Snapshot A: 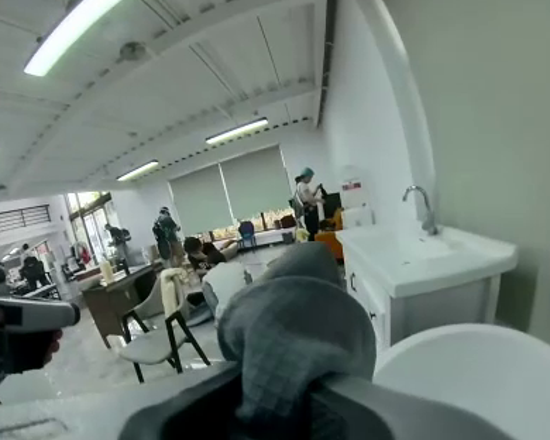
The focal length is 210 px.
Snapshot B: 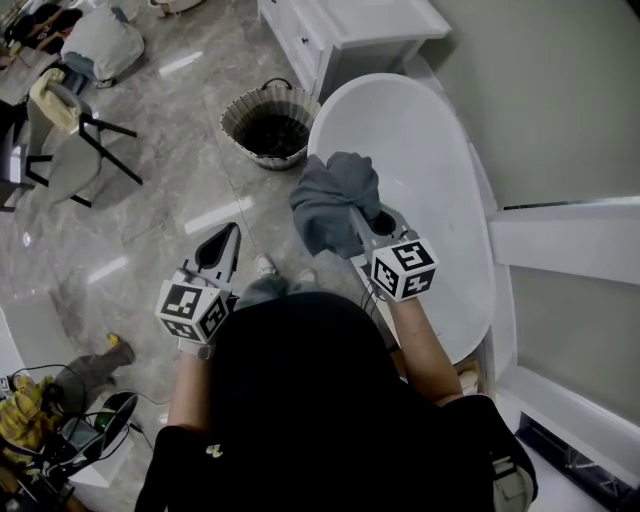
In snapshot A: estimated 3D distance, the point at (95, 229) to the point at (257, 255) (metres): 4.46
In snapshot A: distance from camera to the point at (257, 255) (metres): 5.28
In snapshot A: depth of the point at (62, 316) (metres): 0.14
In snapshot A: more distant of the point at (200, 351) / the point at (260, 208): point at (260, 208)
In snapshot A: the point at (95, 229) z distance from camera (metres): 4.63
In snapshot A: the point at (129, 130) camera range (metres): 3.33
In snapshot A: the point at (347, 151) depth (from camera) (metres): 3.11
